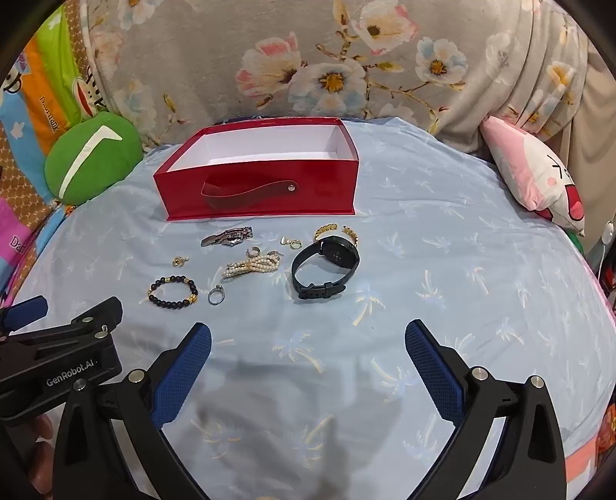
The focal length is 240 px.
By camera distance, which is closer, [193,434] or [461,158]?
[193,434]

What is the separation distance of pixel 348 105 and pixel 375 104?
83 mm

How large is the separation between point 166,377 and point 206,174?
1.049 feet

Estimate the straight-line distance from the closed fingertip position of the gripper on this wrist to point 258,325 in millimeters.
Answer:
128

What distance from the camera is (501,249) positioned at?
322mm

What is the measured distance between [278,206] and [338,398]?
0.929 ft

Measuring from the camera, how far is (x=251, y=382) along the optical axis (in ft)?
0.64

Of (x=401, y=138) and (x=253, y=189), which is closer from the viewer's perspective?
(x=253, y=189)

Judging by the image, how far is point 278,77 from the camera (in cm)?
49.9

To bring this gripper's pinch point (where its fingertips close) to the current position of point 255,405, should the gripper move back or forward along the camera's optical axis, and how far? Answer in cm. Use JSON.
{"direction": "forward", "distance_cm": 5.1}

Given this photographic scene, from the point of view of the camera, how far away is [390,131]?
576mm

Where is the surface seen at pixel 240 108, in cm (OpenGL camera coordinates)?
(-20.2, 43.7, -57.4)

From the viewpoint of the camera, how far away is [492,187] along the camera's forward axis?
48.1 centimetres

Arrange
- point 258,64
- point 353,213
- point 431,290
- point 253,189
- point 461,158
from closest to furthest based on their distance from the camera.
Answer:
1. point 431,290
2. point 253,189
3. point 353,213
4. point 258,64
5. point 461,158

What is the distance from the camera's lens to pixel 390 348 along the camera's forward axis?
22.0cm

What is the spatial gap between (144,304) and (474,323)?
413 millimetres

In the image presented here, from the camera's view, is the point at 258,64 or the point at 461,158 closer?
the point at 258,64

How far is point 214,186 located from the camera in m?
0.32

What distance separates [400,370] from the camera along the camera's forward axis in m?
0.20

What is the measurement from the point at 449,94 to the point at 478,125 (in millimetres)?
132

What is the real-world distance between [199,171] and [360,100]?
0.52 metres

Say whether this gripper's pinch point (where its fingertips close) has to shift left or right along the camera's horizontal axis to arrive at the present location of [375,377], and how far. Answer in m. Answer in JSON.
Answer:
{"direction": "right", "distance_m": 0.061}

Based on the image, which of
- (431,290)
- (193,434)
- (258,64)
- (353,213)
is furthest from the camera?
(258,64)

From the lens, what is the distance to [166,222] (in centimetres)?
36.6

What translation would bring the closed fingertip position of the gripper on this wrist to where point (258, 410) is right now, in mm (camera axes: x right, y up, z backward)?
(-47, -98, -48)

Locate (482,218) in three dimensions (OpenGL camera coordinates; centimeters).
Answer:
(34.6, 8.1, -38.3)

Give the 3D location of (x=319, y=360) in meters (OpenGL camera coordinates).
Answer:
(0.010, -0.098, -0.213)
